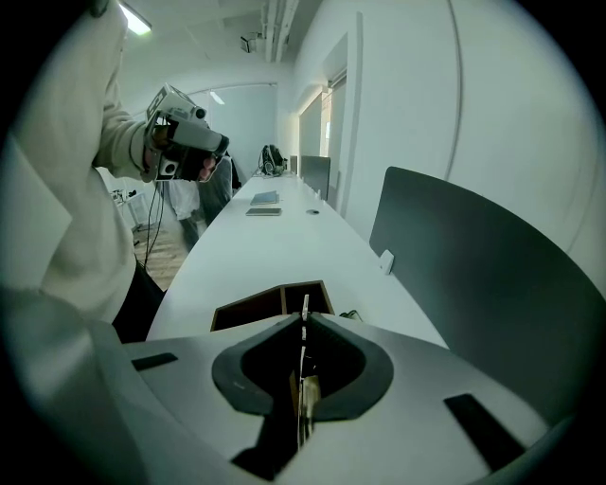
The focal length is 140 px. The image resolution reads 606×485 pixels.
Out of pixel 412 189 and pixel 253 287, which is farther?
pixel 253 287

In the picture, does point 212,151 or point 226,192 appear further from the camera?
point 226,192

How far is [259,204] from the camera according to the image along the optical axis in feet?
2.575

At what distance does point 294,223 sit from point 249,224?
0.190 metres

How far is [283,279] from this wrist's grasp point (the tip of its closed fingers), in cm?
23.8

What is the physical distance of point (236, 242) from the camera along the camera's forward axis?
46.2cm

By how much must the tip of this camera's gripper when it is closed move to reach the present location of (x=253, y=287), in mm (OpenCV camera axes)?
(-115, 51, 207)

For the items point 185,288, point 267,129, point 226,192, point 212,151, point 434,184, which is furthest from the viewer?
point 267,129

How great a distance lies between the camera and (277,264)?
15.01 inches

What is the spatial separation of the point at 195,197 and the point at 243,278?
25.44 inches

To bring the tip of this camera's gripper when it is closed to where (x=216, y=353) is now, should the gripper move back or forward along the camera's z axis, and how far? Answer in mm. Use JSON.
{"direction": "back", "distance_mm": 59}

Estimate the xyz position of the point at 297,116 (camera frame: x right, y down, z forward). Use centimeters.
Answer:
(-14.2, -226.4, 208.9)

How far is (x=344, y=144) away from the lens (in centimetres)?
63.2

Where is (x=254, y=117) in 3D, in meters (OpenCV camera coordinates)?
(-0.929, -2.256, 2.021)

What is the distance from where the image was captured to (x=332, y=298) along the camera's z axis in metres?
0.295

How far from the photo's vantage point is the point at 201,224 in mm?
815

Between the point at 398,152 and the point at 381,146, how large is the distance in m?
0.093

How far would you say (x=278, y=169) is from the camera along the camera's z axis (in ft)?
5.717

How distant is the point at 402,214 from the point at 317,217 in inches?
15.80

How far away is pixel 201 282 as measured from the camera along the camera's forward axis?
310 millimetres

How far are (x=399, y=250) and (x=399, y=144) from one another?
349 millimetres

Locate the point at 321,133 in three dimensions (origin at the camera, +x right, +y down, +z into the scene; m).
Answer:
(0.164, -1.146, 1.279)

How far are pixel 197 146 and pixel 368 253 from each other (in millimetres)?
471

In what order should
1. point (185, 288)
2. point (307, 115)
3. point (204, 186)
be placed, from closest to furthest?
point (185, 288), point (204, 186), point (307, 115)

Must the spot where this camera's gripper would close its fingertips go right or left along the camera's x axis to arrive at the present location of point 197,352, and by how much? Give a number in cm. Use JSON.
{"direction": "left", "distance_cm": 4.0}

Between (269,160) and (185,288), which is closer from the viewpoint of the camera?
(185,288)

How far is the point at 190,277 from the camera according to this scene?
0.323 metres
